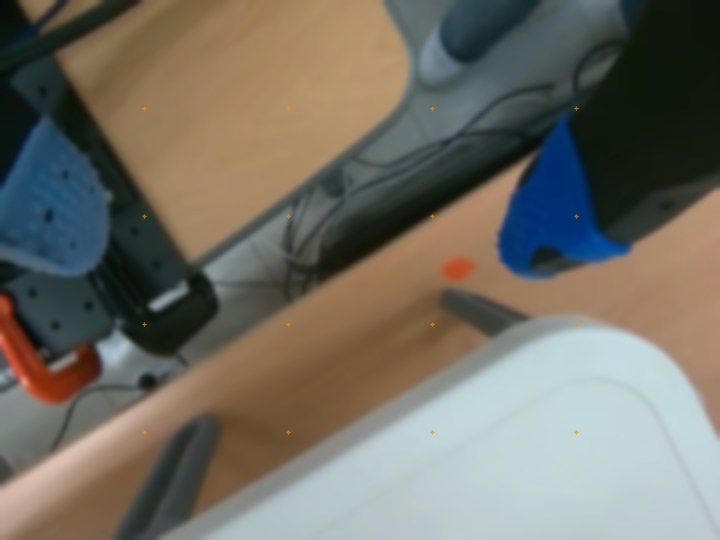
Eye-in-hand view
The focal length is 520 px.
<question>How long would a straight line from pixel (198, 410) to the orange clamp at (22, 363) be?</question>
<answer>about 0.138 m</answer>
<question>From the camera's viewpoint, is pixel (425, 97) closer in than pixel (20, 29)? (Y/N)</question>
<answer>N</answer>
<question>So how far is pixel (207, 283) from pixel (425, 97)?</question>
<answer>about 0.775 m</answer>
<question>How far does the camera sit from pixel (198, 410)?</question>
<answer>about 0.435 m</answer>
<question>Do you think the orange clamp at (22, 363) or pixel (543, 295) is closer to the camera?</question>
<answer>the orange clamp at (22, 363)</answer>
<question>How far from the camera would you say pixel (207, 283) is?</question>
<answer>about 0.553 m</answer>
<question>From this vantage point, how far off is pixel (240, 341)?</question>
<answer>about 0.435 m</answer>
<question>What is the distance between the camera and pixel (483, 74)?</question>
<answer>about 1.144 m</answer>
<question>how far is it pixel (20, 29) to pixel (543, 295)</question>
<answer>about 0.470 m</answer>
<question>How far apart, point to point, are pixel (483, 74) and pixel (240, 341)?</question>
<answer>about 0.941 m</answer>
